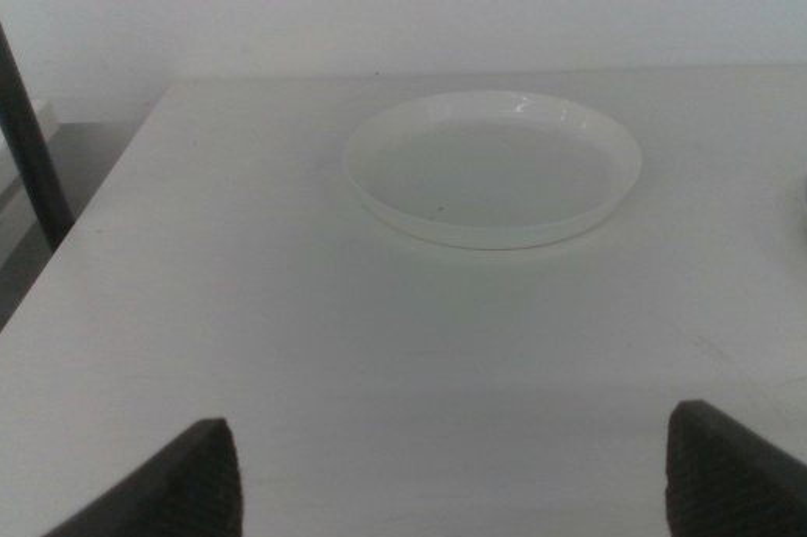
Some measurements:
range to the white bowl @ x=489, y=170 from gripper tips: 0.36 m
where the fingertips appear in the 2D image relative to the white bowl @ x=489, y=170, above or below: below
